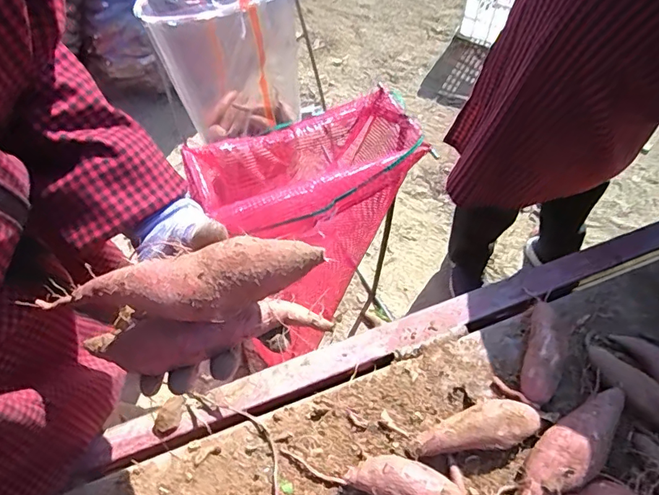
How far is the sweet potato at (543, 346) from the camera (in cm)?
56.9
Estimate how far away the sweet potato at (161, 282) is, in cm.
31.3
